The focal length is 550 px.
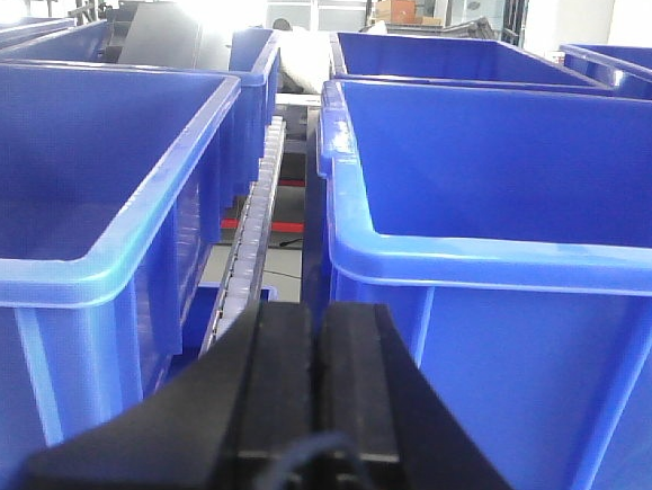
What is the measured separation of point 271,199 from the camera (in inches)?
30.41

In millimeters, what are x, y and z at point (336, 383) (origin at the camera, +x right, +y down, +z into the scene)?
(2, 21, 88)

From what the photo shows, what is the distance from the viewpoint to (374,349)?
3.82 inches

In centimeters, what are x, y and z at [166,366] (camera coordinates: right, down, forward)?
(-12.9, 9.8, 45.0)

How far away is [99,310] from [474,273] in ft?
0.514

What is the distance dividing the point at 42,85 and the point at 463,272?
1.792ft

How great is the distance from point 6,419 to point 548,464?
10.63 inches

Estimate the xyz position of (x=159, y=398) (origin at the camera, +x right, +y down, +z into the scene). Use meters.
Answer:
(-0.023, 0.021, 0.078)

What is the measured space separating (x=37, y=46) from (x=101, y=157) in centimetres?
21.2

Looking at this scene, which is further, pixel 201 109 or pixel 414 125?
pixel 414 125

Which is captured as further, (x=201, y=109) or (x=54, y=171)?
(x=54, y=171)

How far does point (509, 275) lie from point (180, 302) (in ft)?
0.918

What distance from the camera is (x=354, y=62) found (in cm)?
102.4

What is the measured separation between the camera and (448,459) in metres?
0.072

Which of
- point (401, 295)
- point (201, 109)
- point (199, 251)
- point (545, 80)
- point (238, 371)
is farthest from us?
point (545, 80)

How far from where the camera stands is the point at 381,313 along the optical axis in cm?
11.0

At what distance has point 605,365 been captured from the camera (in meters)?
0.264

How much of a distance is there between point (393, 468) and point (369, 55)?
1.031 meters

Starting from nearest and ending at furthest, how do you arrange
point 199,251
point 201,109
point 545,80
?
point 201,109 < point 199,251 < point 545,80

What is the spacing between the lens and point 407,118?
0.570 meters

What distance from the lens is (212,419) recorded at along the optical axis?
0.073 meters

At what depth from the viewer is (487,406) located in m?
0.277
